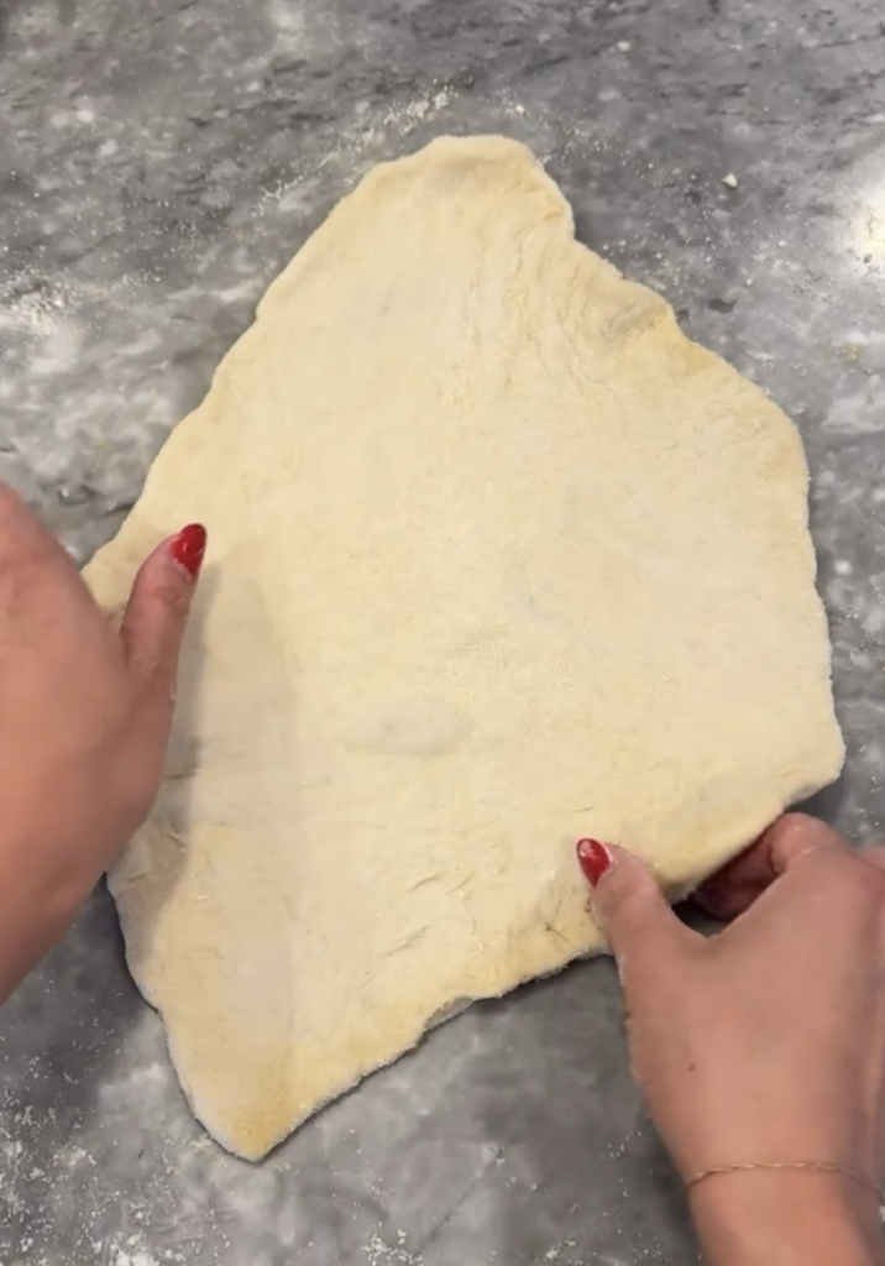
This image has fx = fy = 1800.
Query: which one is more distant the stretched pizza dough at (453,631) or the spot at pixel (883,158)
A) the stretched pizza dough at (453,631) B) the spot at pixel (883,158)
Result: B) the spot at pixel (883,158)
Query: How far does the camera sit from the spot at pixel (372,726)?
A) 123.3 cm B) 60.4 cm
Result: B) 60.4 cm
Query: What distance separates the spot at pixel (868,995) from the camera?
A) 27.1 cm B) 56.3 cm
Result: B) 56.3 cm
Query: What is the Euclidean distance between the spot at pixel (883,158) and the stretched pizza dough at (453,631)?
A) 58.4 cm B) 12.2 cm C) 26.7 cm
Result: C) 26.7 cm
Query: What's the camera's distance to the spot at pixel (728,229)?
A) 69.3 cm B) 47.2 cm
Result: A) 69.3 cm
